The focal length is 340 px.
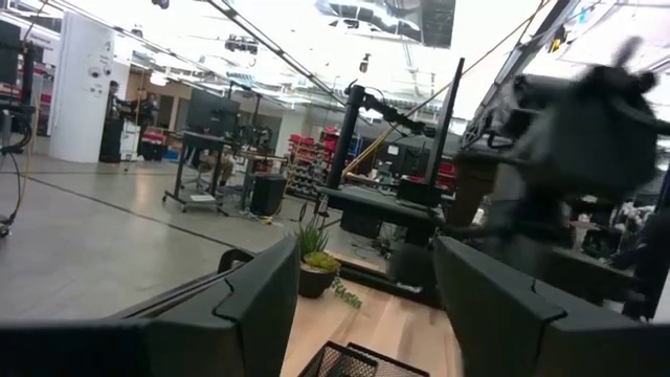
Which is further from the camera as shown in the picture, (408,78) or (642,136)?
(408,78)

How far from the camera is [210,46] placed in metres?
4.696

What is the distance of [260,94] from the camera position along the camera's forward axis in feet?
15.789

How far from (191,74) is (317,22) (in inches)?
78.16

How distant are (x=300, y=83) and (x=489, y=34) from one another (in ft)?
8.029

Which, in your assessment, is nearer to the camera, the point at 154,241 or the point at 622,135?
the point at 622,135

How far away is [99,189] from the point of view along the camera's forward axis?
3.437m

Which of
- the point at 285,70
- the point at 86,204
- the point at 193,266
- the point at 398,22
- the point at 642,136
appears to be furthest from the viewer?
the point at 285,70

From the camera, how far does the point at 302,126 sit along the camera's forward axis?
15.877ft

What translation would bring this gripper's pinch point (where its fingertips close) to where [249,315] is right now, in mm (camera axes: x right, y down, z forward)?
(-26, 4, -47)

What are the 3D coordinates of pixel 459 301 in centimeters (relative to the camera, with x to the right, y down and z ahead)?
(3.2, 2.9, 8.9)

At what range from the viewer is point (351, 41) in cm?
444.9

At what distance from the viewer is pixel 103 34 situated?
4.065 meters

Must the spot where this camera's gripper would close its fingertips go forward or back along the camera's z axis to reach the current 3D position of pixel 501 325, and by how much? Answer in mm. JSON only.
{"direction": "back", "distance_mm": 39}

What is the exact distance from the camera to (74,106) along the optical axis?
4.009 meters

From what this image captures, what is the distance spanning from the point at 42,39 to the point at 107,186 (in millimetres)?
2020

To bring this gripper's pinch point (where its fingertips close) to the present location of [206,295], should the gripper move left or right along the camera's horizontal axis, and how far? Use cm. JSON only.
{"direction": "left", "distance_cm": 3.6}

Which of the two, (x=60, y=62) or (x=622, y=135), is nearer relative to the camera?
(x=622, y=135)

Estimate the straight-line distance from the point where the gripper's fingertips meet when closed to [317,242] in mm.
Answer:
605

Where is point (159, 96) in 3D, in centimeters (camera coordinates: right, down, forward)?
(-254.1, -135.2, 480.1)

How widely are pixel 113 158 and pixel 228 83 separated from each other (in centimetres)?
189.5

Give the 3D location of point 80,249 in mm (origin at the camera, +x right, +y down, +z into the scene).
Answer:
(-1632, 368, 2123)

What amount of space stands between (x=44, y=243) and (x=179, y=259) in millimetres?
810

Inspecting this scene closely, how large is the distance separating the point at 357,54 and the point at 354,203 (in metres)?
3.858

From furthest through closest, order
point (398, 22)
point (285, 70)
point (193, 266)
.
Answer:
point (285, 70)
point (398, 22)
point (193, 266)

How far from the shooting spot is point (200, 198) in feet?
11.619

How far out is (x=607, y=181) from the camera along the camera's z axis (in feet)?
0.646
